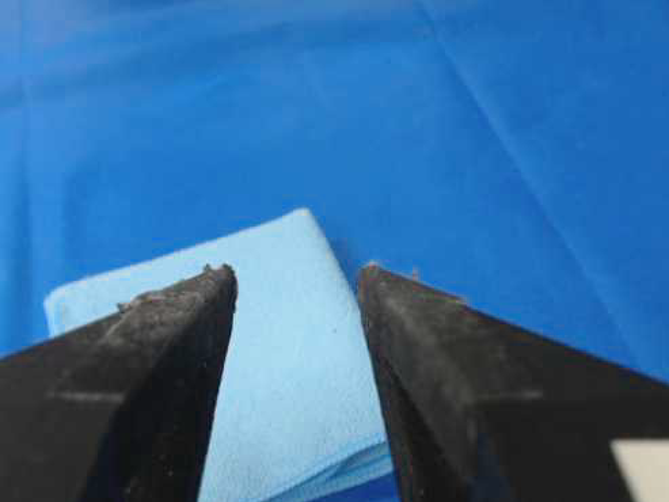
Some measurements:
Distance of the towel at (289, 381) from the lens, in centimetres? I'd estimate 38.0 cm.
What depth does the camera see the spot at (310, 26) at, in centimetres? About 62.0 cm from the camera.
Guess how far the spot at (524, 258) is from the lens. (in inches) About 17.6 in.
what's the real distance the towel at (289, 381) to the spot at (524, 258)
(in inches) roughly 5.6 in
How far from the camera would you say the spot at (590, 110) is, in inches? 20.7 in, roughly.
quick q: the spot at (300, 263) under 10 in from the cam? nope
